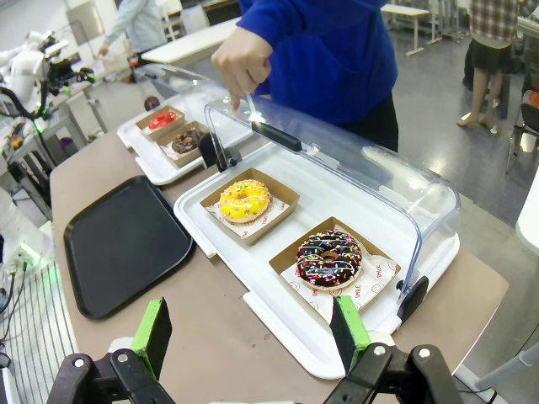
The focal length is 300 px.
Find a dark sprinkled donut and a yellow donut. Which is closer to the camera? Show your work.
Dark sprinkled donut: pixel (328, 258), depth: about 42.3 cm
Yellow donut: pixel (244, 201), depth: about 53.0 cm
Comparison: 42.3 < 53.0
Answer: dark sprinkled donut
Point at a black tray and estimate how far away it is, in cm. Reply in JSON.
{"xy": [126, 240], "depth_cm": 58.7}
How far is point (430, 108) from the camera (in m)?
2.101
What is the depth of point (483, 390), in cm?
75.6
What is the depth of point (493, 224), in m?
1.257
